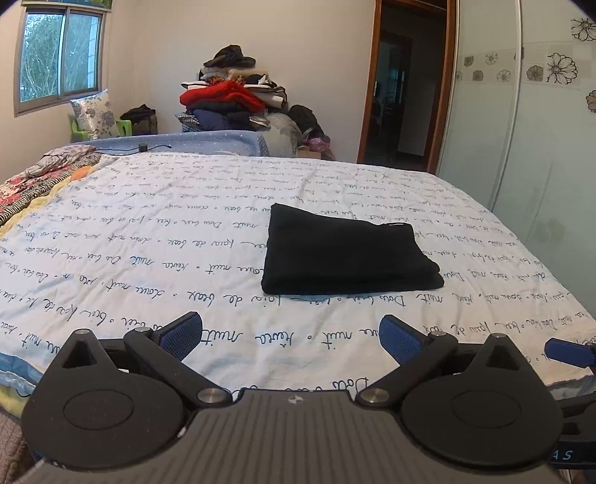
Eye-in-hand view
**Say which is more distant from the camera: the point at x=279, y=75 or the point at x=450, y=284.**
point at x=279, y=75

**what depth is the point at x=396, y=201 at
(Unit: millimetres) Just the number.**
668

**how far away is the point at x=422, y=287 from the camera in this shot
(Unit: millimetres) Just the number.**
374

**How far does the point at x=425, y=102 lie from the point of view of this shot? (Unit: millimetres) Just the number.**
3399

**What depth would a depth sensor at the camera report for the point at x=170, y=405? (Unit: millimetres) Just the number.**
54

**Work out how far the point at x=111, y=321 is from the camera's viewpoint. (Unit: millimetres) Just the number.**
272

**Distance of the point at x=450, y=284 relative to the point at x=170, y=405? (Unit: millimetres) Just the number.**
433

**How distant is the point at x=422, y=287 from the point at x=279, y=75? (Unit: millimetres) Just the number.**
2670

